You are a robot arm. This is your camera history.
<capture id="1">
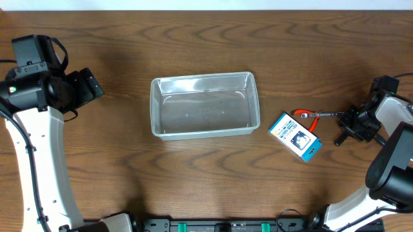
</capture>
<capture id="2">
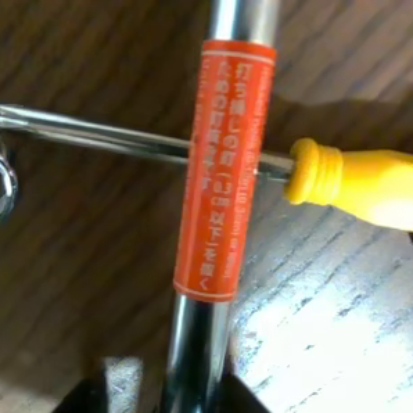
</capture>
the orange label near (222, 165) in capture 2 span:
1.5 inches
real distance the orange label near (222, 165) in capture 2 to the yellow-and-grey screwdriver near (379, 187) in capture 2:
0.9 inches
